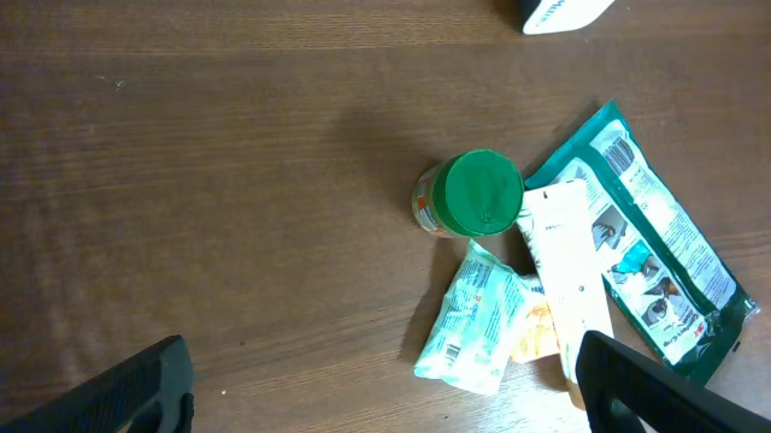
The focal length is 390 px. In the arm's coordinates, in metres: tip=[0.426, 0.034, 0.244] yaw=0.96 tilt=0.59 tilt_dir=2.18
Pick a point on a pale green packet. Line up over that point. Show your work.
Pale green packet: at (475, 332)
Where the gripper would land: (319, 281)
Offset right in the image ≈ 0.133 m
Offset up in the image ≈ -0.044 m
Image right, in the arm's axes = (cos(yaw), sin(yaw)) = (cos(0.96), sin(0.96)) = (0.574, 0.819)
Image up, in the arm's axes = (-sin(yaw), cos(yaw)) = (-0.819, 0.574)
Move = offset right · image right + offset up · image up = 0.133 · (0.574, 0.819) + (-0.044) · (-0.819, 0.574) = (0.112, 0.084) m
New position = tip + move = (0.426, 0.034) + (0.112, 0.084) = (0.538, 0.118) m
Length of the move = √(0.112² + 0.084²) = 0.140 m
Lined up to begin with (within 0.02 m)? 0.140 ≥ 0.02, so no
